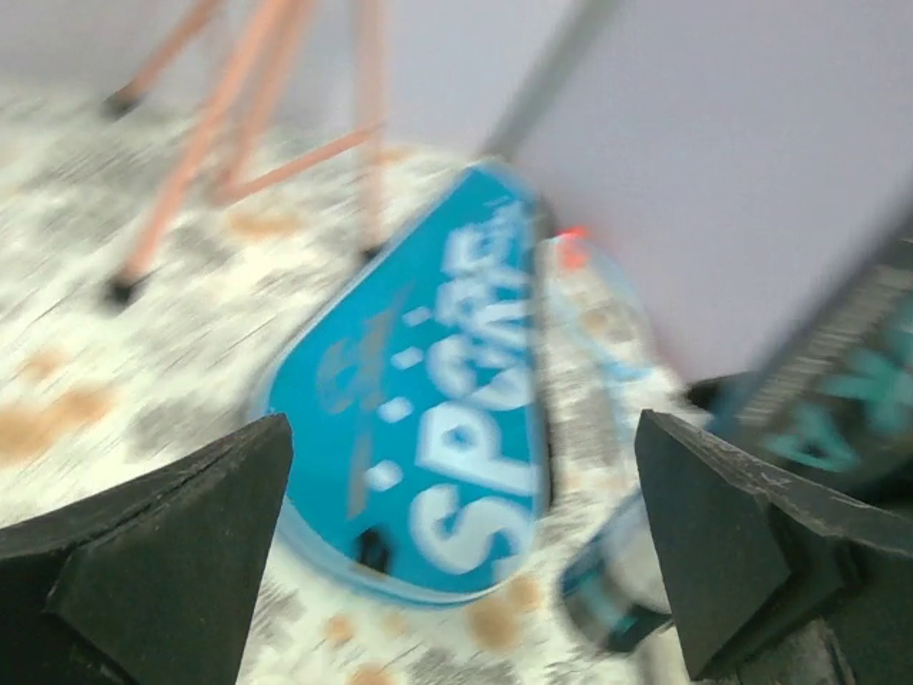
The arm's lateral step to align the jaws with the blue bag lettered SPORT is 6 cm to the left.
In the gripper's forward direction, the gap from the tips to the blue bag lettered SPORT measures 23 cm.
